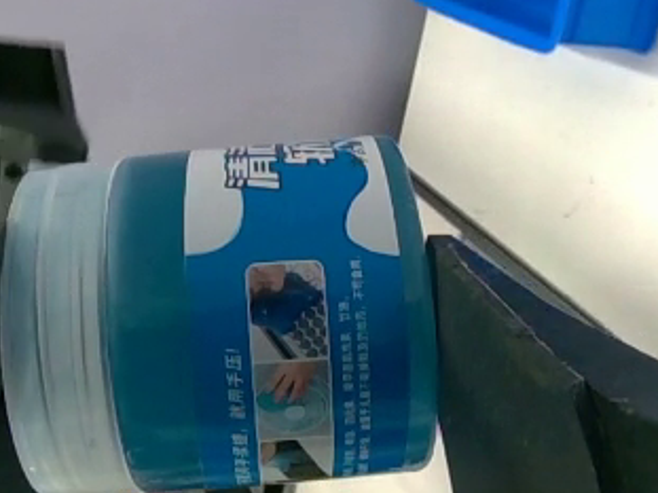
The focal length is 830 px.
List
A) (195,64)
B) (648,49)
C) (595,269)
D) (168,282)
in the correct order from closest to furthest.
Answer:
(168,282)
(648,49)
(595,269)
(195,64)

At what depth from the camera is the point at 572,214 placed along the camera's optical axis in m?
0.642

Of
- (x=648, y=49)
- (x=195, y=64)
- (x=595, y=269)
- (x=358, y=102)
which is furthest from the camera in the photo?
(x=358, y=102)

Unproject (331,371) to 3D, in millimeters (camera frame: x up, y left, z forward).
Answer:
(-20, 0, 137)

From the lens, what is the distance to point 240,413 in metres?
0.138

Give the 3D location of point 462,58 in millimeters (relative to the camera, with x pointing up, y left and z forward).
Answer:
(174, -122, 762)

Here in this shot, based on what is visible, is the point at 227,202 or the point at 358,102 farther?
the point at 358,102

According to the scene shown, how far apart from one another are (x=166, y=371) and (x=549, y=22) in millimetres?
584

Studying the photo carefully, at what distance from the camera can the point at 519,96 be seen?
0.694m

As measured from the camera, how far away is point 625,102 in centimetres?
58.9

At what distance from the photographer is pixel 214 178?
0.469ft

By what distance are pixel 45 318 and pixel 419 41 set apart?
0.781 metres

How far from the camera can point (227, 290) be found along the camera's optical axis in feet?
0.440

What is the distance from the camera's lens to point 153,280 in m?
0.134

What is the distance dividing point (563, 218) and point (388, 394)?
54.3 centimetres

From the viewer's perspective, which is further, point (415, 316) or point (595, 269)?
point (595, 269)

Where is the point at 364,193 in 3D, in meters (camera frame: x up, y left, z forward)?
(0.009, -0.006, 0.143)

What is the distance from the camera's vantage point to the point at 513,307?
0.356 ft

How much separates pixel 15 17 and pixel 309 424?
2.205 feet

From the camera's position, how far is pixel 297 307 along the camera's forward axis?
135 millimetres

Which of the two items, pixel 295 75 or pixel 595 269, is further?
pixel 295 75

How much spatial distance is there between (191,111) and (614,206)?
411mm

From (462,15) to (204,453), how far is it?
1.780 feet
